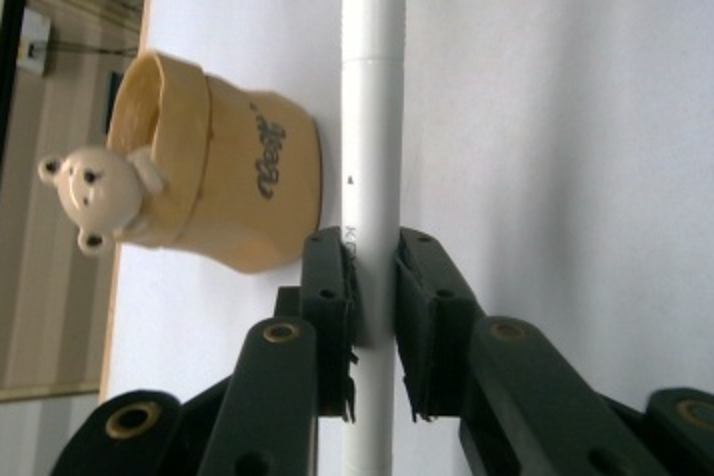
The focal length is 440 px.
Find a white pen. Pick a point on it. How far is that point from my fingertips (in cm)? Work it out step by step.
Where the fingertips would meet: at (359, 269), depth ≈ 11.4 cm
White pen: at (371, 151), depth ≈ 8.4 cm
Ahead = object depth − fingertip depth = 8.4 − 11.4 = -3.0 cm
Right of the fingertips ≈ 0.0 cm
Down from the fingertips ≈ -2.5 cm
Straight-line distance = √(ahead² + right² + down²) = √((-3.0)² + 0.0² + (-2.5)²) = 3.9 cm
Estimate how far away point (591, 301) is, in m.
0.113
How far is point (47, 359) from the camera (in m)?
1.269
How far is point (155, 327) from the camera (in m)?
0.330
